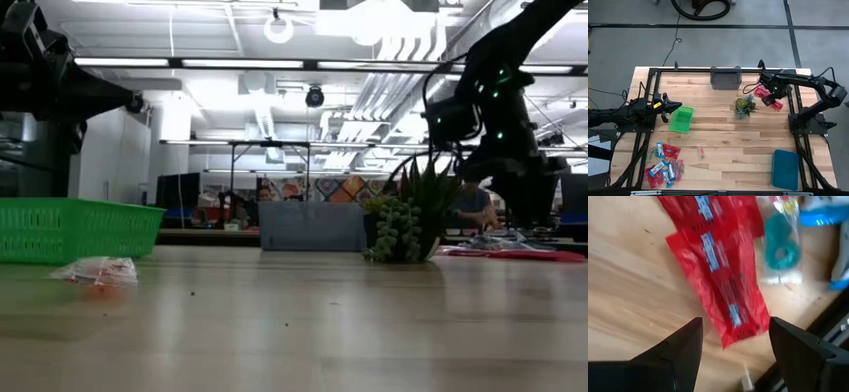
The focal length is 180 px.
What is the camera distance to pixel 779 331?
0.291ft

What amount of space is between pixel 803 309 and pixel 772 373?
0.269 ft

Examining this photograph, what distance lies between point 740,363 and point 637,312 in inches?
4.45

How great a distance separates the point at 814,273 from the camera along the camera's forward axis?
145 millimetres

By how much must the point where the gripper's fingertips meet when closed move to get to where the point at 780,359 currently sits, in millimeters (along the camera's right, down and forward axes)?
(19, 15, -19)

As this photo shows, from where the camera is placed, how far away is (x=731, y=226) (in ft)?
0.369

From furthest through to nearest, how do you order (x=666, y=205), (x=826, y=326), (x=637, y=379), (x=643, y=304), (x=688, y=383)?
(x=826, y=326) > (x=643, y=304) > (x=666, y=205) > (x=688, y=383) > (x=637, y=379)

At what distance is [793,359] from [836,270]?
9.5cm

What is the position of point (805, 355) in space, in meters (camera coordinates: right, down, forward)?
(0.034, 0.024, 0.067)

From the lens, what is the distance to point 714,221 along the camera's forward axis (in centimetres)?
11.2

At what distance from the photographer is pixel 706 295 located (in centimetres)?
13.0

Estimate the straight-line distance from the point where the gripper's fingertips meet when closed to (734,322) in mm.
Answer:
28

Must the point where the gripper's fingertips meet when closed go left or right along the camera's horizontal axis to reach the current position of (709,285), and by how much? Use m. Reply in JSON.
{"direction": "left", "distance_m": 0.019}

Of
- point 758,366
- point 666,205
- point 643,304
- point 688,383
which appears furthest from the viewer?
point 758,366

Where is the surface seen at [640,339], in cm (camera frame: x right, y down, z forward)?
(-6.9, 4.0, 15.5)

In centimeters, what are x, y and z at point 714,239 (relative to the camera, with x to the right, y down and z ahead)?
(-0.3, -3.5, 11.5)

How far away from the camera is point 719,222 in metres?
0.112

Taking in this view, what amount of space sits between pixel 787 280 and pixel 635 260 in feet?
0.383

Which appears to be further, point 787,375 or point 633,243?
point 633,243

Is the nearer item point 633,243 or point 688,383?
point 688,383

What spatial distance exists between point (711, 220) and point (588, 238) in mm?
79

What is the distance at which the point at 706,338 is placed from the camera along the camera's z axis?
0.163 metres

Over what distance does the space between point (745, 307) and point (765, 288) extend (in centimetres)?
2.7

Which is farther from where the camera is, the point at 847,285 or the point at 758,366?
the point at 758,366

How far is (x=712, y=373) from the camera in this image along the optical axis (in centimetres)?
18.5

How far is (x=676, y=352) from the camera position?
6.4cm

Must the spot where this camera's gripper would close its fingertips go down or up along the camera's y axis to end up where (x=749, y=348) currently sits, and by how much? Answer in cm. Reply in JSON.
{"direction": "down", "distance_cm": 3.6}
